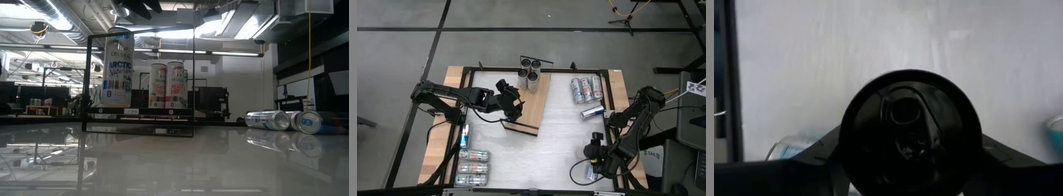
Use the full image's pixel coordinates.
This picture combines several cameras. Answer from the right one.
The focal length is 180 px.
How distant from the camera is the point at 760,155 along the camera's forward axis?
8.59 inches

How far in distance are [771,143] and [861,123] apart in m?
0.200

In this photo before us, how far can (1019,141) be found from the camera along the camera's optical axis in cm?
24.0

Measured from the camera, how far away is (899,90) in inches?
3.20

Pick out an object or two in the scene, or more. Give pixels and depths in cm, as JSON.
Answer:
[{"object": "black-topped can", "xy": [908, 130], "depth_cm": 7.9}]

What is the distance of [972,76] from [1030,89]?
0.086 metres

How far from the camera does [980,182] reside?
0.232ft

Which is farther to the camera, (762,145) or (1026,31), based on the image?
(1026,31)

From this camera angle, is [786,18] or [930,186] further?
[786,18]

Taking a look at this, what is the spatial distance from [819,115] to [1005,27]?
28.1 cm

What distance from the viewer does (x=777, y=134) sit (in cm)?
22.1

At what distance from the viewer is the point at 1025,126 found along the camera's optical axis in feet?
0.791

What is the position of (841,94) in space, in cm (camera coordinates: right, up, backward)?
(-6.0, 0.3, -22.8)

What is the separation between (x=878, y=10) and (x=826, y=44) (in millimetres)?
82

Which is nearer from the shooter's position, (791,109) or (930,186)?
(930,186)

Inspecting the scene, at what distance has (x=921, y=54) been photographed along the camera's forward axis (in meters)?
0.236

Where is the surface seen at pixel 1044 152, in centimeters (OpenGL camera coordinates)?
(21.7, -7.7, -24.1)

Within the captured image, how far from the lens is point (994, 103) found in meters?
0.240
